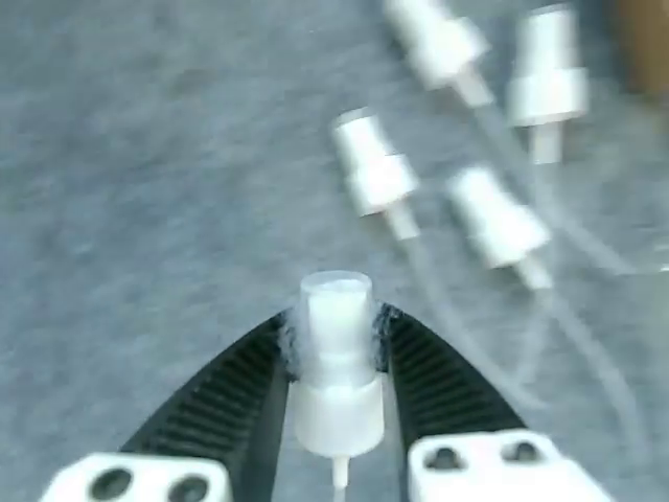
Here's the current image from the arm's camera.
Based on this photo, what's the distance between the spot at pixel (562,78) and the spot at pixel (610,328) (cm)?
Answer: Approximately 10.4 centimeters
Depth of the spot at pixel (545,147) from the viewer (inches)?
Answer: Approximately 7.7 inches
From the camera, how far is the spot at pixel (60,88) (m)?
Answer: Approximately 0.235 meters
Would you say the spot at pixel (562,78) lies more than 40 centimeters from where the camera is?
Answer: No
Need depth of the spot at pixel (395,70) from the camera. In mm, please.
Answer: Approximately 204 millimeters
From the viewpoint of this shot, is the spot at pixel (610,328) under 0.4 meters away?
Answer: Yes
